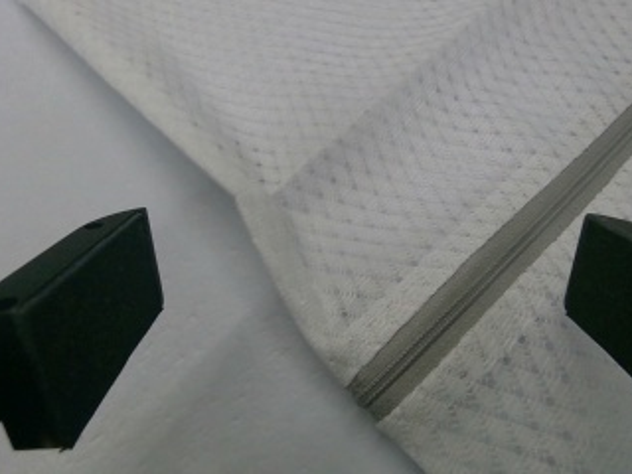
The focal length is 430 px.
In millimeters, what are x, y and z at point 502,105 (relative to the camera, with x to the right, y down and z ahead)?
(66, -47, 149)

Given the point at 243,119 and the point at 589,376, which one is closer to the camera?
the point at 589,376

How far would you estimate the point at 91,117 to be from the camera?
0.561 feet

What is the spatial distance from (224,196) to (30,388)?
0.301ft

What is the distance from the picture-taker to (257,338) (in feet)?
0.408

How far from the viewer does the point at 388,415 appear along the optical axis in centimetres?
11.0

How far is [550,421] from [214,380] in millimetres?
90

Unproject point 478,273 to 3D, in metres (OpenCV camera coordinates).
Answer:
(0.048, 0.011, 0.124)

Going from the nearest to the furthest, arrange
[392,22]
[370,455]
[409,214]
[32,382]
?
[32,382], [370,455], [409,214], [392,22]

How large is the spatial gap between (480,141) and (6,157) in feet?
0.580

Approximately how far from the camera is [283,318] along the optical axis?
12.6 centimetres

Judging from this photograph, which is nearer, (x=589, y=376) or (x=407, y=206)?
(x=589, y=376)

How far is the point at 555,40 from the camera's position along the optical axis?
15.7 cm

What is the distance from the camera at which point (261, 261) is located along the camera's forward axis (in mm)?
134

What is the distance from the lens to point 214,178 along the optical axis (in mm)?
150

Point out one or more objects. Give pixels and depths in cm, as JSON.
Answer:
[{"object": "zipper", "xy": [370, 388], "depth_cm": 11.3}]

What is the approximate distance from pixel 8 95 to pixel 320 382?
17.6 centimetres

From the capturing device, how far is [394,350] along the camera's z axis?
4.59 inches
